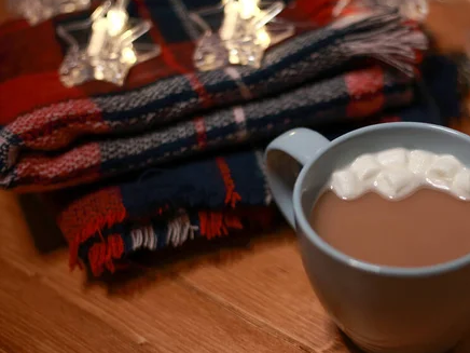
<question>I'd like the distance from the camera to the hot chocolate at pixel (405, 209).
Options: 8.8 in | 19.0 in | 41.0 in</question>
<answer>19.0 in</answer>
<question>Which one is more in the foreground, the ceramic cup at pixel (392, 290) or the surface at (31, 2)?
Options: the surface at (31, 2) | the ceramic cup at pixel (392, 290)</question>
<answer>the ceramic cup at pixel (392, 290)</answer>
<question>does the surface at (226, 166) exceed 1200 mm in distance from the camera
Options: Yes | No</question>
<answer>No</answer>
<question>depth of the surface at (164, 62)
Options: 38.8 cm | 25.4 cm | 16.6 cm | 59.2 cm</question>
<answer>59.2 cm</answer>
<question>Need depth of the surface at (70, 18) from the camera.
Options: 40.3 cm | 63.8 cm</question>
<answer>63.8 cm</answer>
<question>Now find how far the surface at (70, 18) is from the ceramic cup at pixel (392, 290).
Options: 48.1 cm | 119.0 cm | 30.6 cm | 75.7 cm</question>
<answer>30.6 cm</answer>
